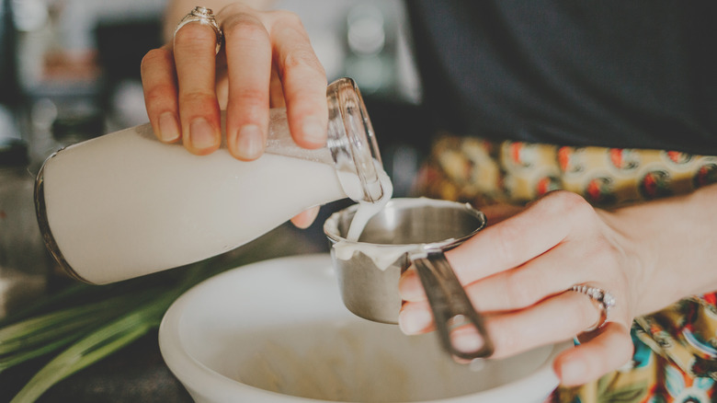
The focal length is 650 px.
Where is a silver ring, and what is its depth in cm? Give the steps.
Location: (203, 20)
Opposite edges: (187, 14), (223, 36)
Size in the image = √((223 - 187)² + (36 - 14)²) = 42 px
Real size ≈ 2.0 cm
Depth = focal length · real size / size in the image = 650 · 2.0 / 42 = 31.0 cm
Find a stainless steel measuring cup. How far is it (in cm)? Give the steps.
Location: (397, 255)
Opposite edges: (331, 216), (491, 343)
Size in the image = √((491 - 331)² + (343 - 216)²) = 204 px
Real size ≈ 8.5 cm
Depth = focal length · real size / size in the image = 650 · 8.5 / 204 = 27.1 cm
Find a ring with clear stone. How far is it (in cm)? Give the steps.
Location: (597, 301)
Opposite edges: (588, 285), (606, 321)
Size in the image = √((606 - 588)² + (321 - 285)²) = 40 px
Real size ≈ 1.6 cm
Depth = focal length · real size / size in the image = 650 · 1.6 / 40 = 26.0 cm
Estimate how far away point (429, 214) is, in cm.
31.8
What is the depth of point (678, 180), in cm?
35.3
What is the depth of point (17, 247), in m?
0.329
